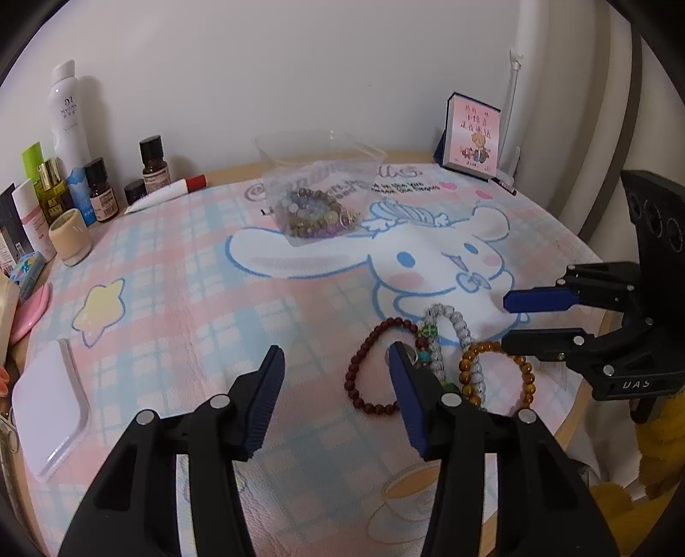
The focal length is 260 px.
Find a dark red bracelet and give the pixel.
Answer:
[368, 369]

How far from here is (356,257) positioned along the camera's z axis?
0.216 m

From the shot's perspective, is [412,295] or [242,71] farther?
[242,71]

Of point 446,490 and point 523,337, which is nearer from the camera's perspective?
point 446,490

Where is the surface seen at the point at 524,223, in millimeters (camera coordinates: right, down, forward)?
(282, -98, 320)

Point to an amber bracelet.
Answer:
(501, 373)

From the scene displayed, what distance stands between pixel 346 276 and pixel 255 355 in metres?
0.091

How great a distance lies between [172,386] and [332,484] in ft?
0.331

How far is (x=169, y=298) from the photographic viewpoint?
0.534ft

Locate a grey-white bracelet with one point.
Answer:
[457, 324]

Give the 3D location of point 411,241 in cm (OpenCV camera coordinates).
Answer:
(6.6, -4.3, 23.2)

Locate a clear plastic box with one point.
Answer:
[319, 189]

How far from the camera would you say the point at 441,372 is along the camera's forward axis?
141 mm

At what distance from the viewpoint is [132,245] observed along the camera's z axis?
0.649ft

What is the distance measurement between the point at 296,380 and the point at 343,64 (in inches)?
18.19

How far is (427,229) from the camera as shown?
25.7 centimetres

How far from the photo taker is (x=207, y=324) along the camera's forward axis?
0.503ft

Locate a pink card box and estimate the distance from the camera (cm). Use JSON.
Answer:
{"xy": [471, 137], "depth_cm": 38.2}

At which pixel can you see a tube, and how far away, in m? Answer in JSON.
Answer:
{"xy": [167, 195], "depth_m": 0.258}

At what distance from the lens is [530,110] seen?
1.505ft

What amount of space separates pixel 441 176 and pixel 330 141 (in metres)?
0.233

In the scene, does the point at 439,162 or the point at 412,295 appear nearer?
the point at 412,295

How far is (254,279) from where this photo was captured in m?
0.185
